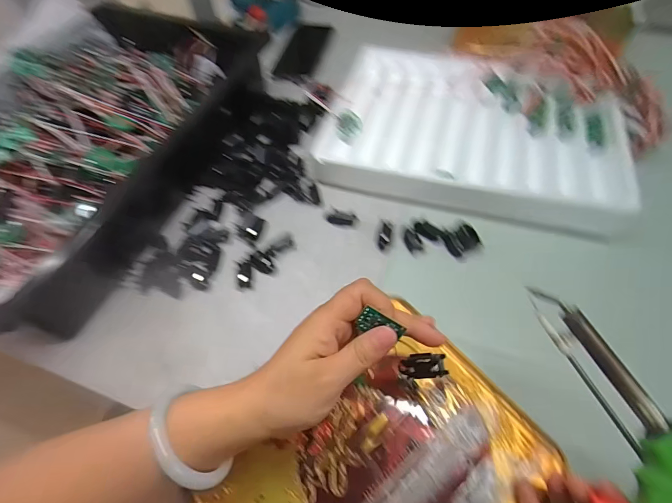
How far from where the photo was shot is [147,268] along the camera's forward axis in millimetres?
379

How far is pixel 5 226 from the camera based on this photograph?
13.64 inches

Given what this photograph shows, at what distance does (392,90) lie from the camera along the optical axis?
506mm

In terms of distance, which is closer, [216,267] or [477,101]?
[216,267]

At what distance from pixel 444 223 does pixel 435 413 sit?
0.647 feet

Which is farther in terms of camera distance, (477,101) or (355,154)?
(477,101)

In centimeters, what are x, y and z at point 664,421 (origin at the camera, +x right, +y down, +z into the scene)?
(19.3, 10.0, 20.8)

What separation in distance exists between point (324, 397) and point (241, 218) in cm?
26.7

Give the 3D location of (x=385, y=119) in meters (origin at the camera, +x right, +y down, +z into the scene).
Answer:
(0.067, -0.178, 0.477)

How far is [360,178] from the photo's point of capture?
42.6 cm

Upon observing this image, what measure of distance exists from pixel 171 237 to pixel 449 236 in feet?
1.015

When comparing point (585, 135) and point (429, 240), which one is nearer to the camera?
point (429, 240)

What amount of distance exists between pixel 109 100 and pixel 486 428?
0.552m

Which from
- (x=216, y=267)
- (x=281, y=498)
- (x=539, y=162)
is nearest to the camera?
(x=281, y=498)

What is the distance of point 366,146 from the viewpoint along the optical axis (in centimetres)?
44.6

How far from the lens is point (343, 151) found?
17.28 inches

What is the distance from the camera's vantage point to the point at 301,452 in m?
0.274

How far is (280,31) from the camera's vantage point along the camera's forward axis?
0.643 meters

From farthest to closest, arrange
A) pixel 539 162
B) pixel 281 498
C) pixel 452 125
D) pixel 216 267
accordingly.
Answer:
pixel 452 125 > pixel 539 162 > pixel 216 267 > pixel 281 498

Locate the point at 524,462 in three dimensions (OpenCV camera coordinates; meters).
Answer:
(0.142, 0.160, 0.267)

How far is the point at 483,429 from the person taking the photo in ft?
0.911

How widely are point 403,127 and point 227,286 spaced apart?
0.303 metres

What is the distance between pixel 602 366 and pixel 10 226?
520mm
